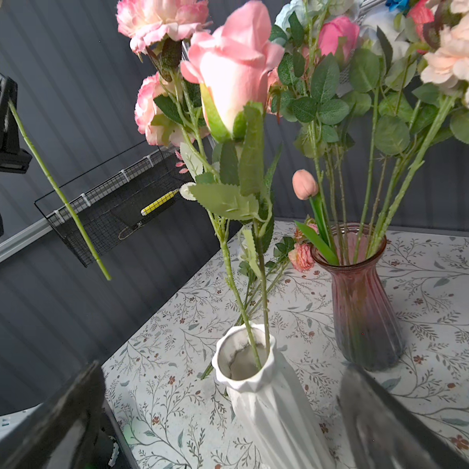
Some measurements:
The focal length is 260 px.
1. To aim the TCP right at the vase at pixel (273, 411), is that up or down in the image?
(A) up (B) down
(B) down
2. From the tips of the fingers, how far forward along the approach axis is the vase at pixel (273, 411)?
(A) 3.6 inches (B) 1.3 inches (C) 2.1 inches (D) 0.7 inches
(A) 3.6 inches
3. quick check: the vase at pixel (273, 411) left or right of the tool tip
(A) left (B) right
(B) right
